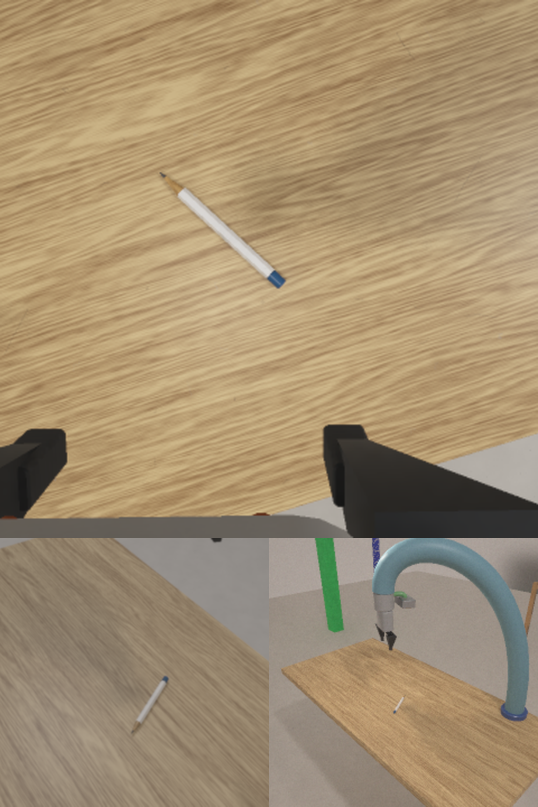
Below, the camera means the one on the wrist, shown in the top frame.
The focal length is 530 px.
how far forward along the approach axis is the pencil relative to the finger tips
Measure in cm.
25.5 cm

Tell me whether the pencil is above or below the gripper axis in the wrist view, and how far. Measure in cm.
4.1 cm up

